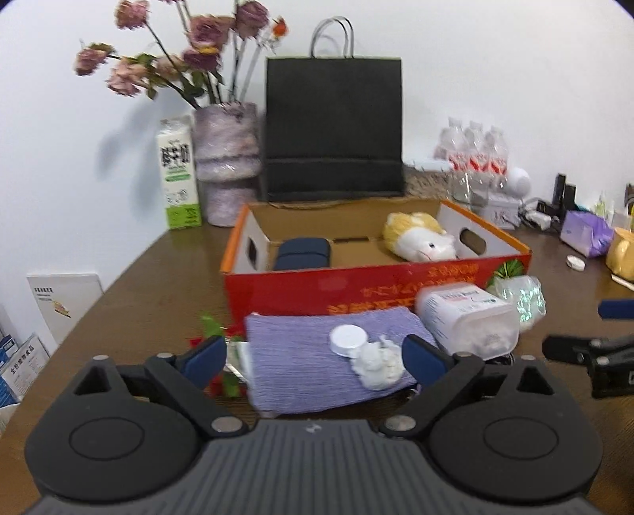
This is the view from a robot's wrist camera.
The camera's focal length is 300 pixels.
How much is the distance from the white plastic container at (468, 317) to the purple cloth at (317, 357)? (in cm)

11.6 cm

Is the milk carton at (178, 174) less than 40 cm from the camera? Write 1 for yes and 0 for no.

0

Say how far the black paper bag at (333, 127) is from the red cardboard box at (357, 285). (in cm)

36.7 cm

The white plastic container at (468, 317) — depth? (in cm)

19.4 cm

